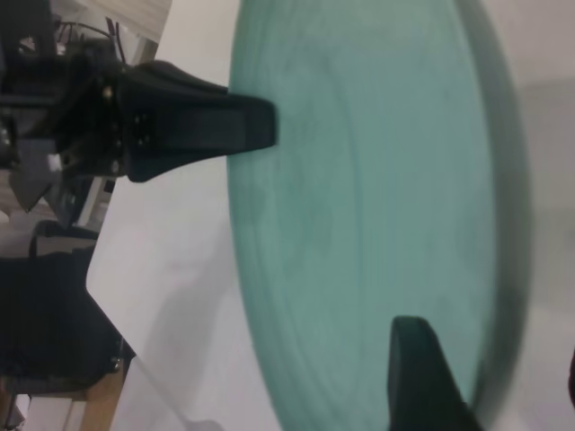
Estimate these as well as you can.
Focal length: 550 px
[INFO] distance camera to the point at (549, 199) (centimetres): 31.0
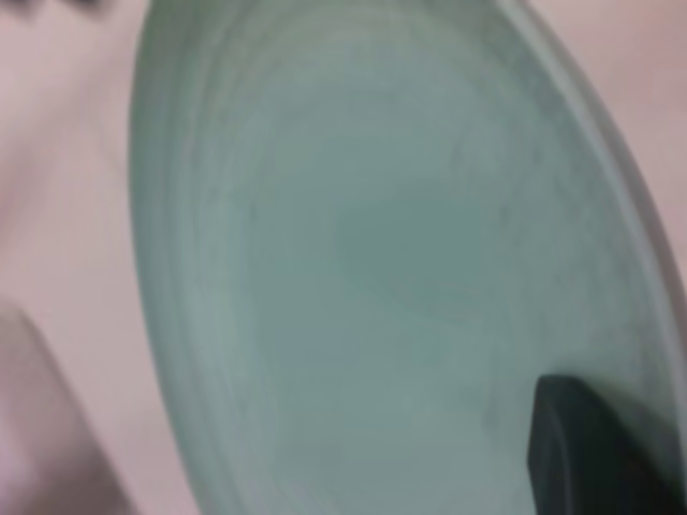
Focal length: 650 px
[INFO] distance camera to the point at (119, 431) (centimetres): 38.0
